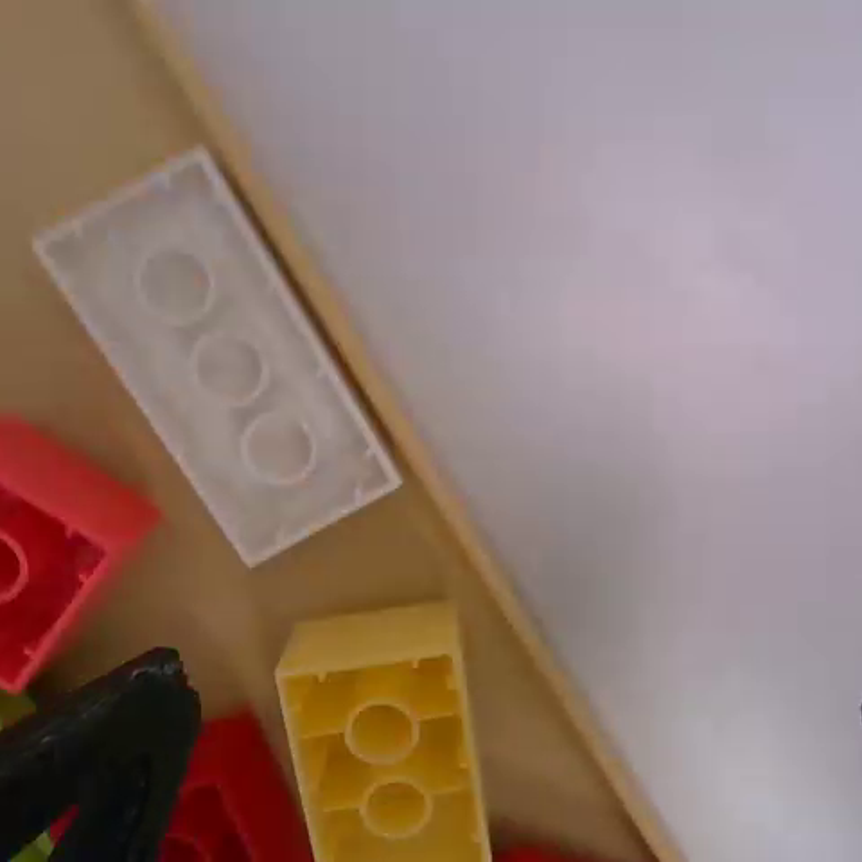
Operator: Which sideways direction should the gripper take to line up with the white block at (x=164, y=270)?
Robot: left
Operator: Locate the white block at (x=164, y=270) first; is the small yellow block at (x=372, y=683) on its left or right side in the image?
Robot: right
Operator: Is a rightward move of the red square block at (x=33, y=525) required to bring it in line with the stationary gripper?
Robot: yes
